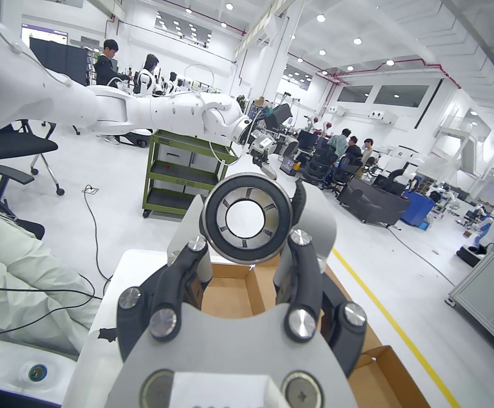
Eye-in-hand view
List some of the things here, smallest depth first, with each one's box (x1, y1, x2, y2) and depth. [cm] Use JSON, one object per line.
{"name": "brown cardboard box", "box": [202, 258, 430, 408], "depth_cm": 31.3}
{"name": "black computer monitor", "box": [264, 104, 292, 131], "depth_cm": 42.4}
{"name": "green tool cart", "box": [142, 130, 238, 218], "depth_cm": 178.8}
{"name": "black office chair", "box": [362, 157, 376, 173], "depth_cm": 333.6}
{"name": "black office chair", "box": [321, 155, 363, 197], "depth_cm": 357.5}
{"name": "black office chair", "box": [303, 144, 338, 185], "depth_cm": 365.6}
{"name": "black computer monitor", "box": [298, 130, 318, 151], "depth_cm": 428.1}

